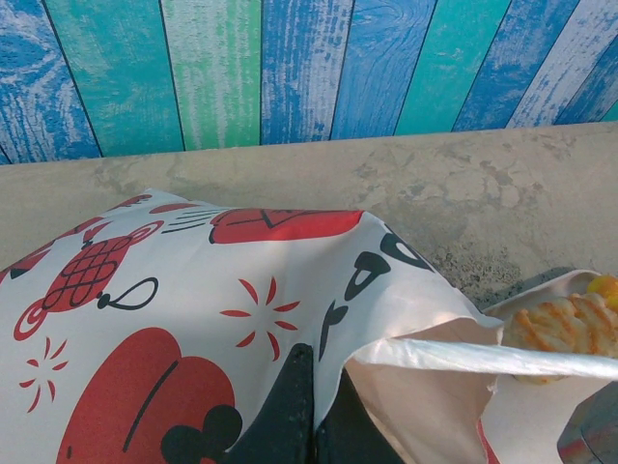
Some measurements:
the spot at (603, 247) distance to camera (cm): 43.2
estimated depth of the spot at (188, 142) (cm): 46.1
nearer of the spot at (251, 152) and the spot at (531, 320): spot at (531, 320)
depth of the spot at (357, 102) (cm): 47.9
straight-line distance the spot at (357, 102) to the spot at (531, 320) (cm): 31.7
